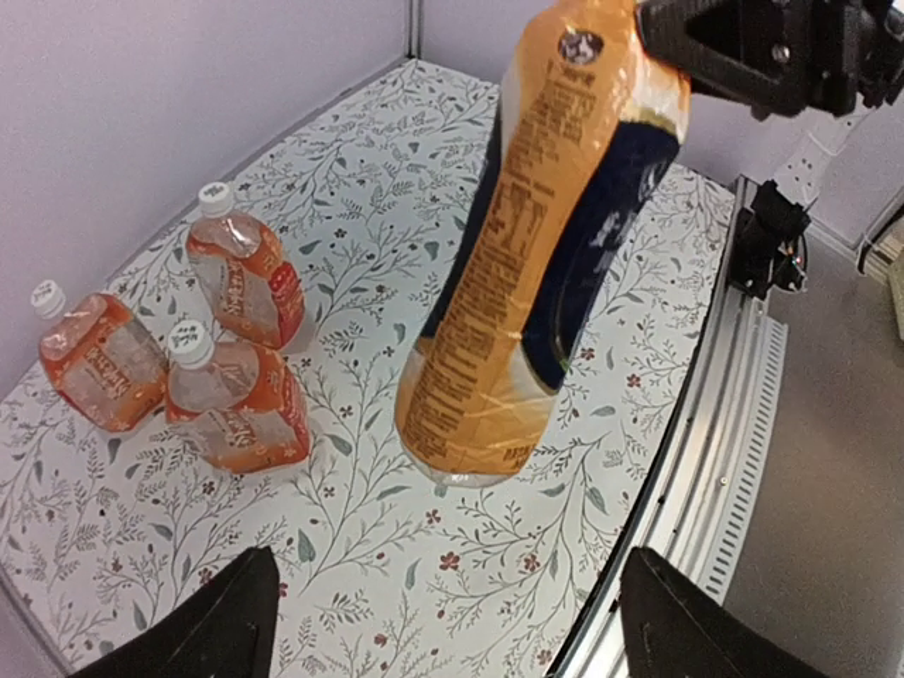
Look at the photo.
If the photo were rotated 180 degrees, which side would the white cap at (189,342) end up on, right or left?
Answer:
Right
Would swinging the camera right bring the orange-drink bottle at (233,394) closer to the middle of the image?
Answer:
No
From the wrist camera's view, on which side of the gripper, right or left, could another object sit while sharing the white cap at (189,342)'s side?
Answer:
Left
